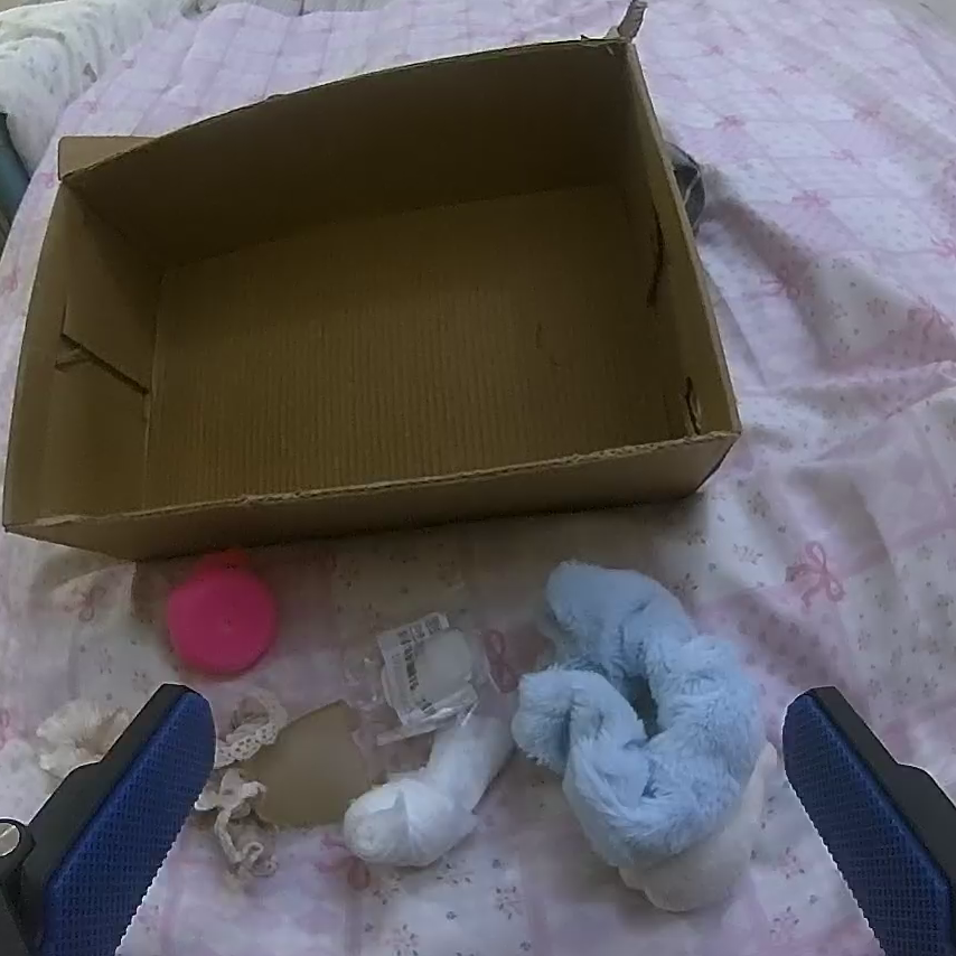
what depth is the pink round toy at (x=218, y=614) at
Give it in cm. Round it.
25 centimetres
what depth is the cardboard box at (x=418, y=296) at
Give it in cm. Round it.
33 centimetres
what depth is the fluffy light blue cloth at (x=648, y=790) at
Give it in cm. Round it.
17 centimetres
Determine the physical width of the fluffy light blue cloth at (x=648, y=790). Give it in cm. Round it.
6 centimetres
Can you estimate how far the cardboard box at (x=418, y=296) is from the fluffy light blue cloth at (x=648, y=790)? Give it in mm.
256 millimetres
